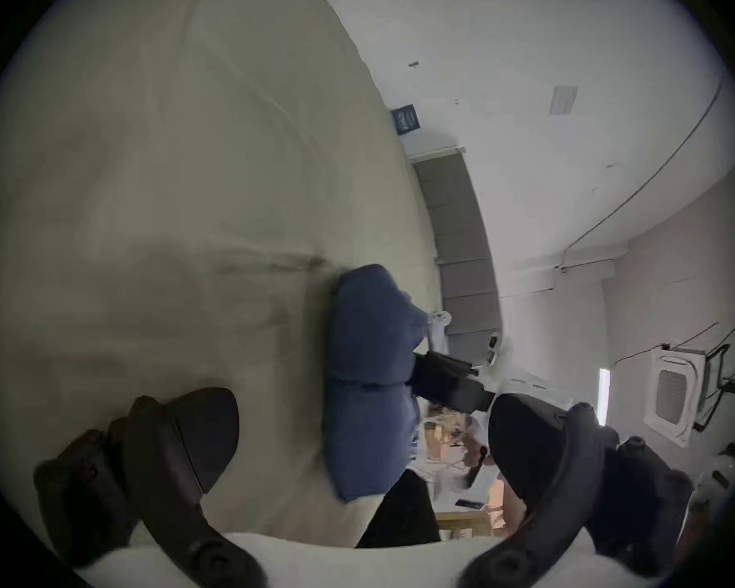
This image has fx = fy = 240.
closest to cam between point [461, 183] and point [278, 289]?
point [278, 289]

Is point [453, 281] further away from the camera than point [232, 273]?
yes

Work out how far point [456, 222] is from the camera's viewpoint. Answer in metres. Digits only.
1.059

From this vantage point, how far off is point [529, 140] (metres)? Digits only.
1.015

Kindly provide the distance between point [232, 273] and point [529, 140]. Answer in metres. Digits only.
1.682

What distance separates point [435, 123] from the camera (metres)? Digits only.
0.970

